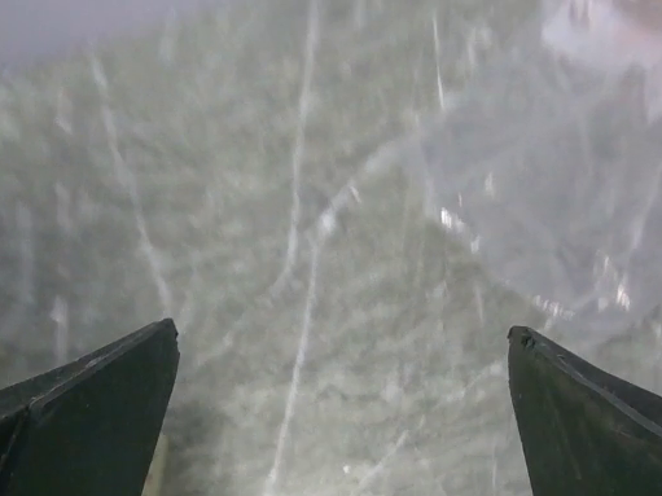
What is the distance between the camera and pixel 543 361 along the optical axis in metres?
0.116

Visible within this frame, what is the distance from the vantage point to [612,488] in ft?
0.273

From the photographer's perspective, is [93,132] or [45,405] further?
[93,132]

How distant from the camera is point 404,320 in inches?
15.43

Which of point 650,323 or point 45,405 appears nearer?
point 45,405

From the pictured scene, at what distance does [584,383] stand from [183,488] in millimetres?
354

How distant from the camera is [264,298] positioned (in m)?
0.426

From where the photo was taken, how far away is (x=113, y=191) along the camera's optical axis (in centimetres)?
50.3

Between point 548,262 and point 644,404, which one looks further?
point 548,262

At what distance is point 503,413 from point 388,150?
218 millimetres

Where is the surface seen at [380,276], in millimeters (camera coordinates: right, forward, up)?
(36, 410, -21)

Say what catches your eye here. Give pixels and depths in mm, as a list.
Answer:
- zip-top bag (628, 180): 390 mm

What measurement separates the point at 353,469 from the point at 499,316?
0.141 m

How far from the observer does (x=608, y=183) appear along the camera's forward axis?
393 mm

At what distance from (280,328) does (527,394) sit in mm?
299

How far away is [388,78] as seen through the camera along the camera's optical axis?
0.476 metres

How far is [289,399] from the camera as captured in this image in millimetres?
391

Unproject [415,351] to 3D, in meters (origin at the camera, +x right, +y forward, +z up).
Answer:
(0.058, 0.382, -0.071)
